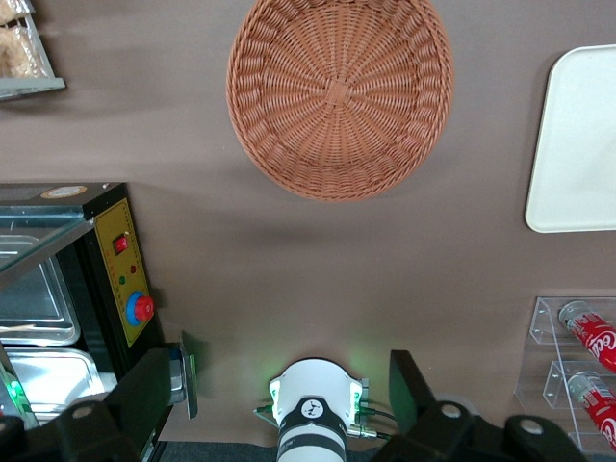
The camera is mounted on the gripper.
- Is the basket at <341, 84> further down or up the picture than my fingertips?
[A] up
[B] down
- [A] up
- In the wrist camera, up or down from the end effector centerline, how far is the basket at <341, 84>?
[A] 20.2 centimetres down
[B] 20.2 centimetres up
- [B] 20.2 centimetres up
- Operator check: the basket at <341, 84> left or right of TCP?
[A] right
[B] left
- [A] right
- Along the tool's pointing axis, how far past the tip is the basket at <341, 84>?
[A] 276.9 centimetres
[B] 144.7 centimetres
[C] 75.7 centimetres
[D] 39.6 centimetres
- [D] 39.6 centimetres
